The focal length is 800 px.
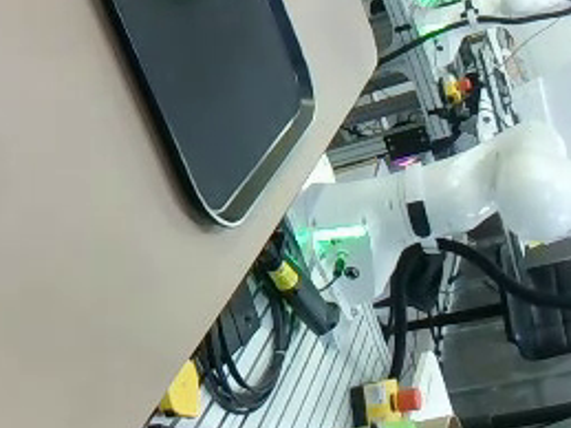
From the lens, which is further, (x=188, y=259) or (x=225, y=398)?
(x=225, y=398)

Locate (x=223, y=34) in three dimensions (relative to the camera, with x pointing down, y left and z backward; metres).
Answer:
(-0.165, 0.055, -0.725)

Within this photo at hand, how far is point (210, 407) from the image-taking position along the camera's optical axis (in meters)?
0.847

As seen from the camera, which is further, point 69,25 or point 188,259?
point 188,259

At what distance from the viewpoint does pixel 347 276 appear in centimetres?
119.0

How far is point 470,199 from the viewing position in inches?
44.41

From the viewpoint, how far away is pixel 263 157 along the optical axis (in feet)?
2.450

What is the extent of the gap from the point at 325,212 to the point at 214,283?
1.922 ft

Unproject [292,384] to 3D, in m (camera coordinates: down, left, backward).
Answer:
(0.225, -0.012, -1.044)

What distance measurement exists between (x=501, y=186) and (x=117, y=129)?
0.706m

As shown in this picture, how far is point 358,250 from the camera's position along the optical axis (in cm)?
117.8

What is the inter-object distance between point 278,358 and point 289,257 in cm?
13.0

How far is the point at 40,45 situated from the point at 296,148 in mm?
393

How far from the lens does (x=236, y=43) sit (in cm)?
74.8

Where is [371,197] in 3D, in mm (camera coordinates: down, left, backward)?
(-23, -126, -1167)

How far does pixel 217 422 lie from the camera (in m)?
0.859

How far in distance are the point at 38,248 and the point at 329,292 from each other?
30.14 inches

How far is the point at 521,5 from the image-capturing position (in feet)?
9.014

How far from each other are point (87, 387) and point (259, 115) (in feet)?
1.218

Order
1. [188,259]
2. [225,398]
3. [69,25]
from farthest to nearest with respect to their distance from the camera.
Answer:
[225,398] > [188,259] > [69,25]

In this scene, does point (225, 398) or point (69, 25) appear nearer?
point (69, 25)

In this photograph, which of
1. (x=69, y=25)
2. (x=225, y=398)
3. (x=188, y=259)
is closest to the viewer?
(x=69, y=25)

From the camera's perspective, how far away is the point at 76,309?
45.7cm
